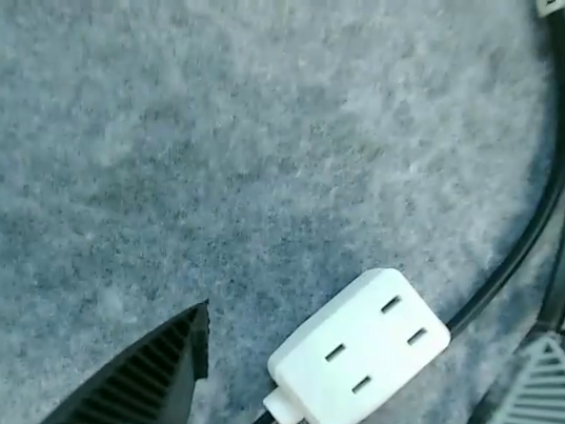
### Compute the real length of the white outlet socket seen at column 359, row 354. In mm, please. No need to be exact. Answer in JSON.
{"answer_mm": 57}

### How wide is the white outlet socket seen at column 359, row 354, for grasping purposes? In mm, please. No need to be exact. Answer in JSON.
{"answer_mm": 34}

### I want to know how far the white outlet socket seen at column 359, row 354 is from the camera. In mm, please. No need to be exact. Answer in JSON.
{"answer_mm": 138}

